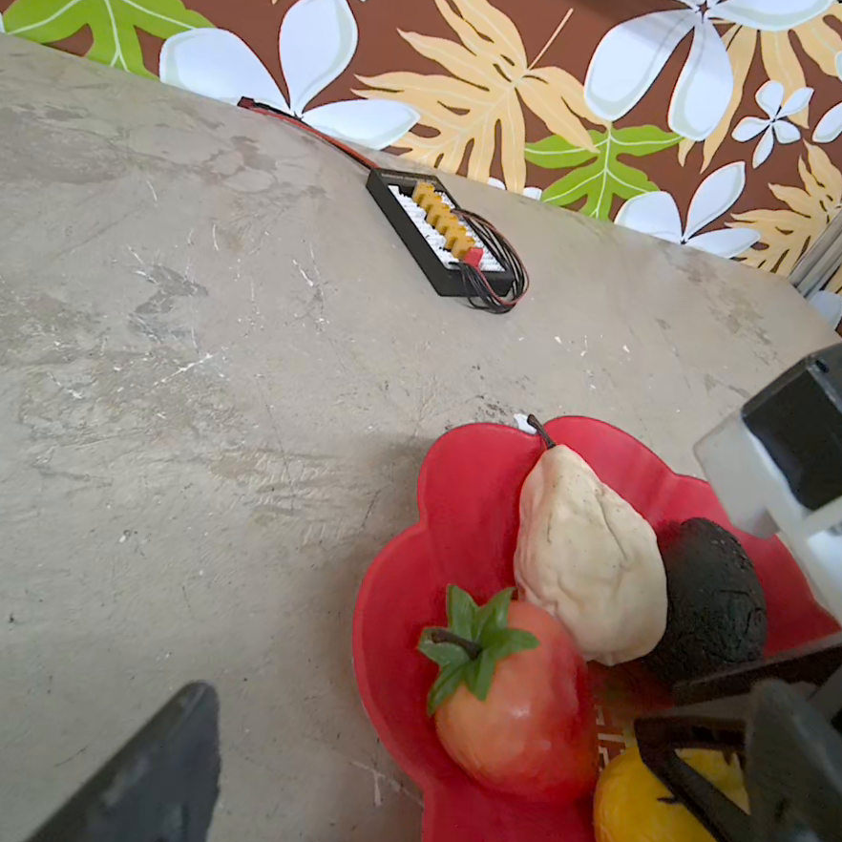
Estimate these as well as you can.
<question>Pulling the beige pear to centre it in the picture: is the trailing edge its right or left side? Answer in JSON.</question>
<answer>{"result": "right"}</answer>
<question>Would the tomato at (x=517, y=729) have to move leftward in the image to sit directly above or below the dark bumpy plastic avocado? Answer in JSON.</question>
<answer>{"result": "no"}</answer>
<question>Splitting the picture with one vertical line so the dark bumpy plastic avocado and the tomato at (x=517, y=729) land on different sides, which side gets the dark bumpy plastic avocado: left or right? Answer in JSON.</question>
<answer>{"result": "right"}</answer>
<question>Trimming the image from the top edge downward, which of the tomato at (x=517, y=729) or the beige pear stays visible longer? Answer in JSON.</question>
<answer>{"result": "the tomato"}</answer>
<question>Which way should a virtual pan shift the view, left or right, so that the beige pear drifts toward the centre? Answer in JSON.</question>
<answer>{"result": "right"}</answer>
